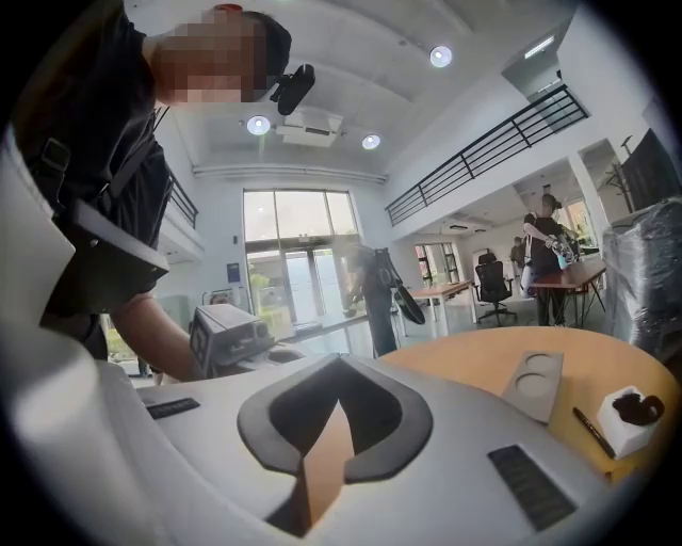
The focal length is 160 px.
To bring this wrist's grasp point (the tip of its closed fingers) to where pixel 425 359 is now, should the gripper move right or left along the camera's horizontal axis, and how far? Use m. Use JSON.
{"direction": "right", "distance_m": 0.460}

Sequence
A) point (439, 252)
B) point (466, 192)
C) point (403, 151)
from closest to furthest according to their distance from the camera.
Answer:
1. point (466, 192)
2. point (403, 151)
3. point (439, 252)

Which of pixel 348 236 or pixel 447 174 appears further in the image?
pixel 348 236

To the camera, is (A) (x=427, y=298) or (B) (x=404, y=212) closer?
(A) (x=427, y=298)

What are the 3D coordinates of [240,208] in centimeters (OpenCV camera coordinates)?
(-349.9, -221.7, 490.3)

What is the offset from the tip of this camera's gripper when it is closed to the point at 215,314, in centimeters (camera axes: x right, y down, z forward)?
(-20.1, 1.8, 11.9)

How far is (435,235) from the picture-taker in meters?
8.034

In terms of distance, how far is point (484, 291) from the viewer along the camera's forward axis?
293.8cm

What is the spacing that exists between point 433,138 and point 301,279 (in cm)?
714.9

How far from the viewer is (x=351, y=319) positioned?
86.08 inches

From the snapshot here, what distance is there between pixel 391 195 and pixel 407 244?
2.473 m

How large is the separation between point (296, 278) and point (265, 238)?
1.841 m

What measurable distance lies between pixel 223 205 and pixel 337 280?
5070 mm

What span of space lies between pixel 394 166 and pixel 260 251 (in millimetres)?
6648

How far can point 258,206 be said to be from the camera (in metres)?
5.401

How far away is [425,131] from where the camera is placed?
446.5 centimetres

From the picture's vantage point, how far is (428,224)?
554.4 centimetres

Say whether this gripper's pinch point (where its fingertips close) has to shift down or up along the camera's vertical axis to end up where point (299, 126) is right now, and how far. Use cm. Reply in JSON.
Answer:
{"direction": "up", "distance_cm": 466.9}

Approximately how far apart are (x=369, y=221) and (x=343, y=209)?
125.0cm

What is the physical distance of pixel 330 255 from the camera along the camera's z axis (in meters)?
6.408

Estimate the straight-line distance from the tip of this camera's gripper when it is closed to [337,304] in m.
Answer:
6.216

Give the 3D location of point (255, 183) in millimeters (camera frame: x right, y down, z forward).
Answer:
(-3200, -3308, 5216)

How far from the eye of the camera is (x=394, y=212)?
6942 mm

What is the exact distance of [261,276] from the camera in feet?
16.992

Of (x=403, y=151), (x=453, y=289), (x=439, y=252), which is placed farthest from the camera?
(x=439, y=252)

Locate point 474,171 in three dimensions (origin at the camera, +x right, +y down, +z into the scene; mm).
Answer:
(4050, -3031, 3528)

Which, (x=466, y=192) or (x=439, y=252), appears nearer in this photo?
(x=466, y=192)
